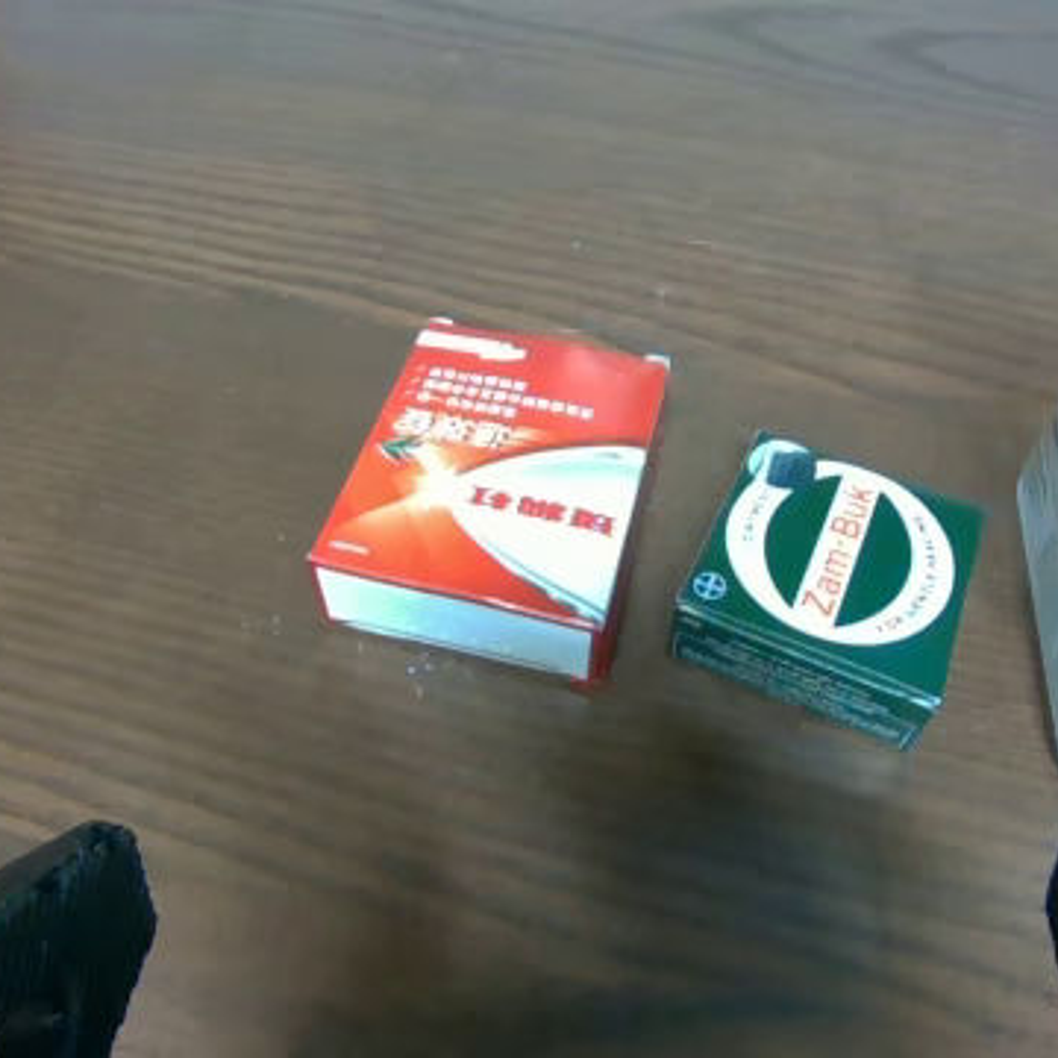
Estimate how far from the lens the dark green ointment box at pixel [827, 577] is.
Answer: About 22.7 cm
Teleop here, how wide is the dark green ointment box at pixel [827, 577] so I can set the jaws?
Answer: About 6.1 cm
Verify: width of the red box at pixel [468, 553] > 5 cm? Reply YES or NO.
Answer: YES
